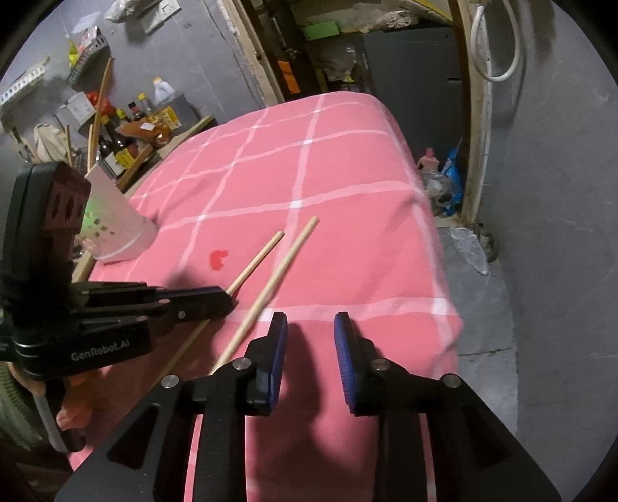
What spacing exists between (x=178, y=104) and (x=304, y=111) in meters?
0.607

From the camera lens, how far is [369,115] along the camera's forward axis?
269 millimetres

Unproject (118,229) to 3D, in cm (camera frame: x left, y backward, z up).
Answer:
(23.9, -23.0, 3.6)

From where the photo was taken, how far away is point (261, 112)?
0.394 m

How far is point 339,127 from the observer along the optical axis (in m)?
0.260

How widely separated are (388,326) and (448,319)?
0.037 m

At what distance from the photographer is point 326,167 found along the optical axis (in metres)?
0.219

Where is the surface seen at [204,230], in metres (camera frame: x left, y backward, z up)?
(0.105, -0.227, 0.028)

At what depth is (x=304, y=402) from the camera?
10.4 cm

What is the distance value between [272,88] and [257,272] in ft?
2.466

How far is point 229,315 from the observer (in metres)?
0.155

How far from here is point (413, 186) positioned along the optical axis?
0.174m

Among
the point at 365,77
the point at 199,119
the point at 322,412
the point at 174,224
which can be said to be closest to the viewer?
the point at 322,412

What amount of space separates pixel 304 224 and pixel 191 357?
0.132 m

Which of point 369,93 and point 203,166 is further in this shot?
point 369,93

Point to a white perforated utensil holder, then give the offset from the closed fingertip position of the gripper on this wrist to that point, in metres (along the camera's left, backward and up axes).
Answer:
(115, 224), offset (0.240, -0.095, 0.079)

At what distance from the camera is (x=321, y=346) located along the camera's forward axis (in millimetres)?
119

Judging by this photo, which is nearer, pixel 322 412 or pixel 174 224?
pixel 322 412
